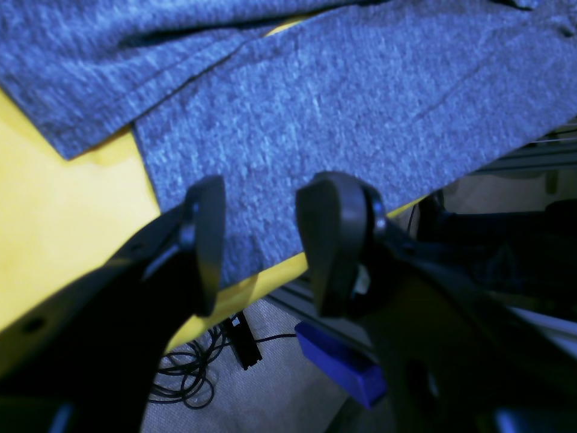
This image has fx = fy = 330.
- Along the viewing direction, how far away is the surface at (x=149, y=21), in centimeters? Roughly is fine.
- 14 centimeters
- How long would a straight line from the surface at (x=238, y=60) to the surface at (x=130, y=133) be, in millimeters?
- 63 millimeters
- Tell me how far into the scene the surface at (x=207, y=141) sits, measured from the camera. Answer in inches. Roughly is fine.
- 6 inches
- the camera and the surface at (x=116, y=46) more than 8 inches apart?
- No
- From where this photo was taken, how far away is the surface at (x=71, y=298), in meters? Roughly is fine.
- 0.06 meters
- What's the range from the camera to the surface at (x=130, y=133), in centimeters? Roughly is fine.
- 14 centimeters
